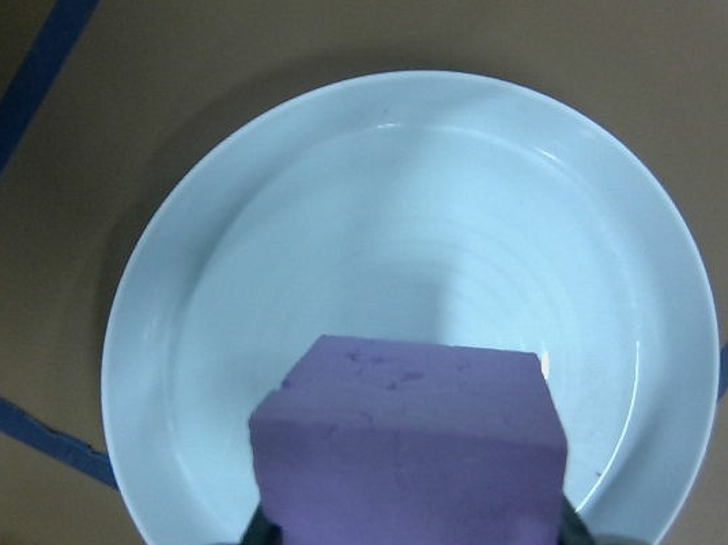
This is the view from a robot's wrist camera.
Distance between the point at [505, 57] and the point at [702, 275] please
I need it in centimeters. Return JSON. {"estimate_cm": 9.4}
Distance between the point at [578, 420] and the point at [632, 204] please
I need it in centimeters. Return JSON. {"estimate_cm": 7.4}
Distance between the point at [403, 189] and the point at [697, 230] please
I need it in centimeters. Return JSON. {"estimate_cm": 10.1}
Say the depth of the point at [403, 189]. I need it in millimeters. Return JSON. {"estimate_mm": 198}
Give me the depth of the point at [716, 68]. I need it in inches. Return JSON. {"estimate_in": 8.1}
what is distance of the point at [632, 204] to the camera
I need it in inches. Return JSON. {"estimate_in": 7.9}
